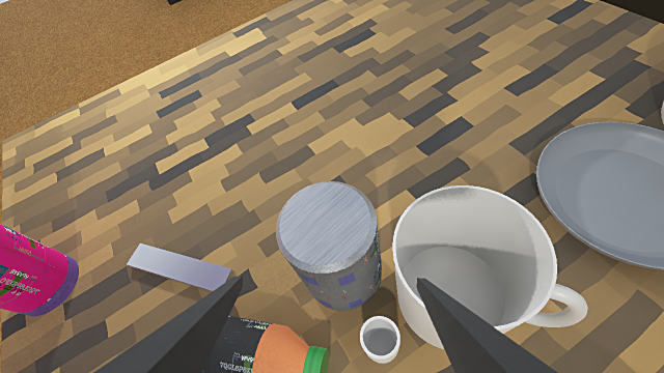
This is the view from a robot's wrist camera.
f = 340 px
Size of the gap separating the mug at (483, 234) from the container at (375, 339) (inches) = 0.5
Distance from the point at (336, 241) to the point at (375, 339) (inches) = 4.6
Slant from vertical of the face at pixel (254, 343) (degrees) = 75
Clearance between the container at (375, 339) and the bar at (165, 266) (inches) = 5.8
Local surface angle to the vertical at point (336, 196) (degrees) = 90
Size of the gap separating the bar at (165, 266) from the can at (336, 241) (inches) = 3.0
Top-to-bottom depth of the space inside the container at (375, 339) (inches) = 1.5
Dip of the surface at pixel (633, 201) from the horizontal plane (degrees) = 0
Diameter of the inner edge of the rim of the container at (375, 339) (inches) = 1.0
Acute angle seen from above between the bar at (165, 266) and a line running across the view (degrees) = 18
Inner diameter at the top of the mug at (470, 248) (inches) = 3.7
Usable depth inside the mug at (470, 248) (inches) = 3.8
